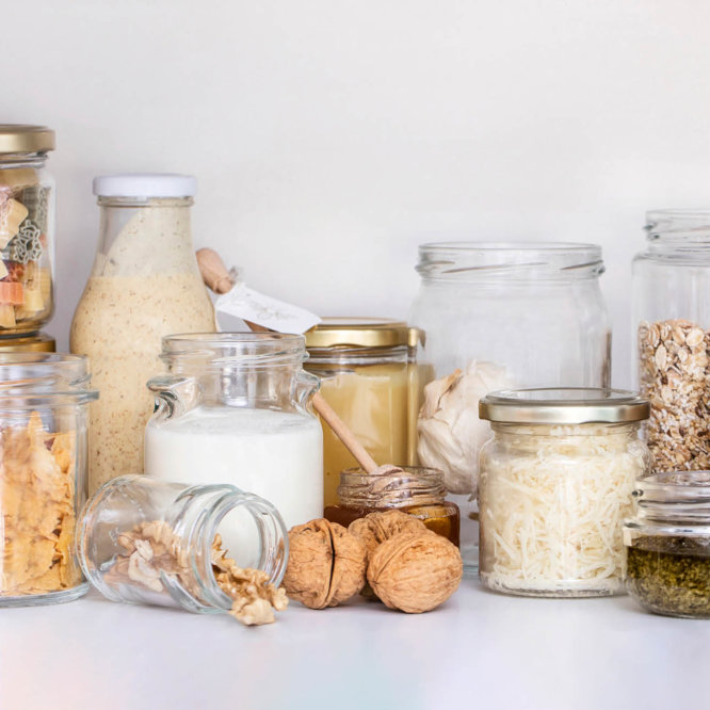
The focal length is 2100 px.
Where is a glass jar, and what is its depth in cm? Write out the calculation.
Location: (136, 308)
Edge pixels: (95, 489), (156, 175)
Size in pixels = sqrt((156 - 95)^2 + (489 - 175)^2) = 320 px
Actual size ≈ 15.0 cm
Depth = focal length * actual size / size in pixels = 2100 * 15.0 / 320 = 98.4 cm
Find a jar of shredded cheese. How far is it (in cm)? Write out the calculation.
Location: (558, 488)
Edge pixels: (541, 595), (575, 388)
Size in pixels = sqrt((575 - 541)^2 + (595 - 388)^2) = 210 px
Actual size ≈ 8.9 cm
Depth = focal length * actual size / size in pixels = 2100 * 8.9 / 210 = 89.0 cm
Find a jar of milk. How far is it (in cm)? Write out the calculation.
Location: (238, 418)
Edge pixels: (163, 347), (321, 499)
Size in pixels = sqrt((321 - 163)^2 + (499 - 347)^2) = 219 px
Actual size ≈ 9.7 cm
Depth = focal length * actual size / size in pixels = 2100 * 9.7 / 219 = 93.0 cm
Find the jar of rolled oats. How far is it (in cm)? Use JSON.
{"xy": [695, 302], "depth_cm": 99.4}
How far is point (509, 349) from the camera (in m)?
0.996
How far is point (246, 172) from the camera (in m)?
1.098
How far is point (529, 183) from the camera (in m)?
1.091
